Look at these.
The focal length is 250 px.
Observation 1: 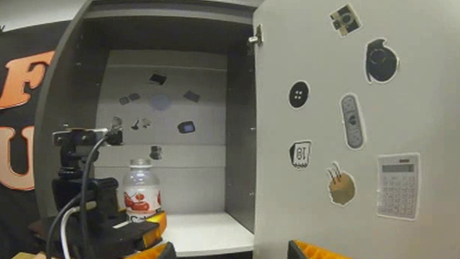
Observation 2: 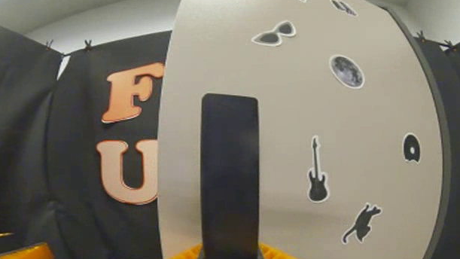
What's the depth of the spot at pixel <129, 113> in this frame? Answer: 0.652 m.
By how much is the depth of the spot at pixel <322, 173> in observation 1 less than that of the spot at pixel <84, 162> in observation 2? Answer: 0.414 m.
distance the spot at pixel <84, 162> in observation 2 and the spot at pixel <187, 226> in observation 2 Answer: 0.666 m.
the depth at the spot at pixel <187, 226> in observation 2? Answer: 0.140 m.
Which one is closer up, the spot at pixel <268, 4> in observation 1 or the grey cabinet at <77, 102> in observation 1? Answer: The spot at pixel <268, 4> in observation 1.
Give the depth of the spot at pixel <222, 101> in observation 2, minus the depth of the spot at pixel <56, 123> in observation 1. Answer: -0.216 m.
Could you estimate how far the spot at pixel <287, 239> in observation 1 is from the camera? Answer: 0.286 m.
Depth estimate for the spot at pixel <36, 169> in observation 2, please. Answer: 0.621 m.
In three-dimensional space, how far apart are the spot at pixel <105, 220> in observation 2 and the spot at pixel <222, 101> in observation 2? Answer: 0.688 m.
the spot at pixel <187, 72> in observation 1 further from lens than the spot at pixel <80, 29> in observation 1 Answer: Yes.
